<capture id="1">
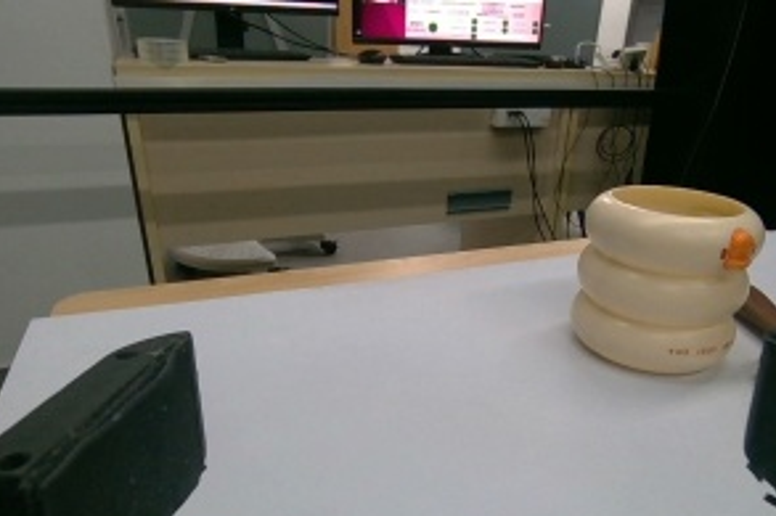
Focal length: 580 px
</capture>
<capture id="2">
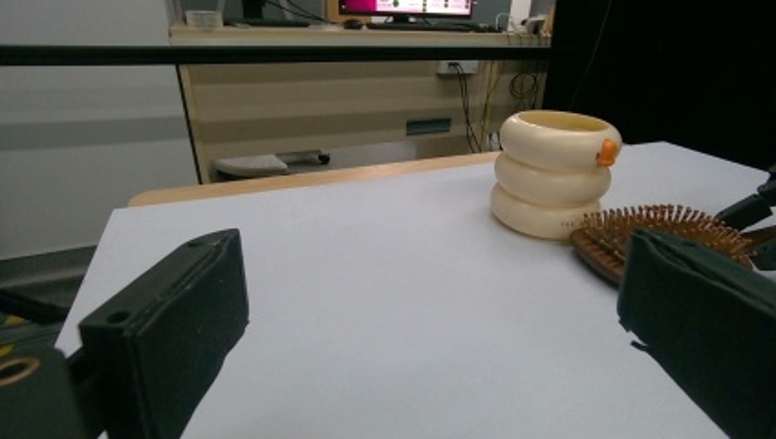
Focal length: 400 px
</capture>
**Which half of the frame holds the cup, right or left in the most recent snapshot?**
Right.

